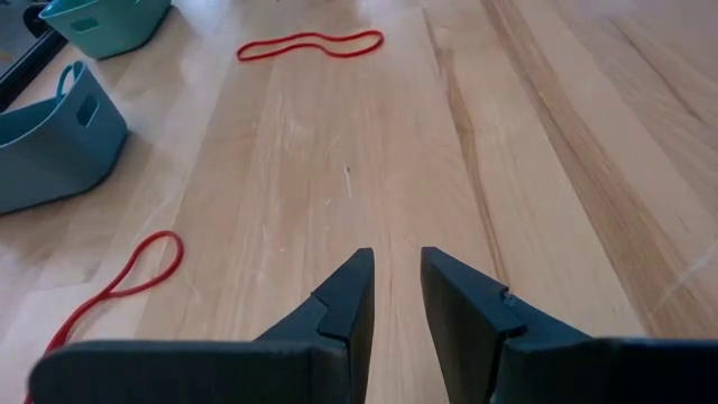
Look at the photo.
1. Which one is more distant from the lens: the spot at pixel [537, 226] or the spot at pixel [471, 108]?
The spot at pixel [471, 108]
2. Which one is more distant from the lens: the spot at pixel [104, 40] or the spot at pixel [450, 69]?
The spot at pixel [104, 40]
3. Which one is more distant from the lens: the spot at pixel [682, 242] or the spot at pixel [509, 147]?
The spot at pixel [509, 147]
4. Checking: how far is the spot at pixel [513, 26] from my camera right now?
27.2 cm
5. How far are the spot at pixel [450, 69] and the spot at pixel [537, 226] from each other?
14.1 cm
